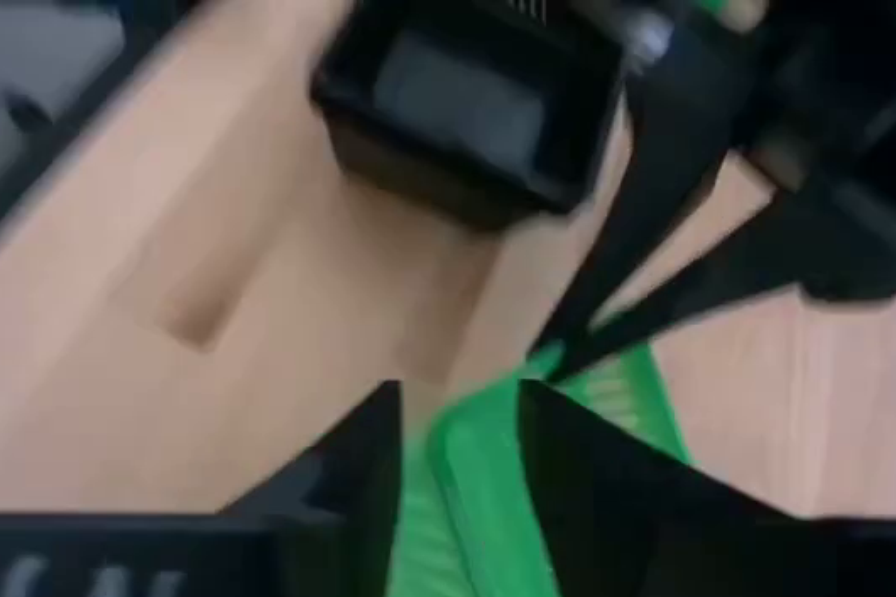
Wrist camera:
lateral and vertical end effector move to the green basket at x=469, y=550 ... Right: 1.3 centimetres, then down: 10.2 centimetres.
